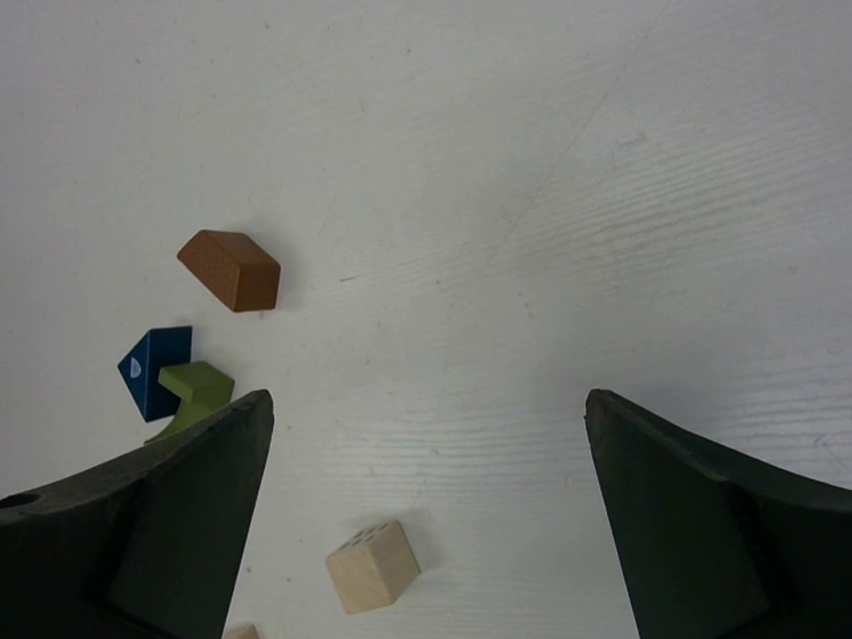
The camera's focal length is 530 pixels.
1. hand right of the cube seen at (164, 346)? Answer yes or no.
yes
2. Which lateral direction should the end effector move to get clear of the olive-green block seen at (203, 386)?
right
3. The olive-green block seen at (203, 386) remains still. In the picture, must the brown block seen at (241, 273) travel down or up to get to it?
down
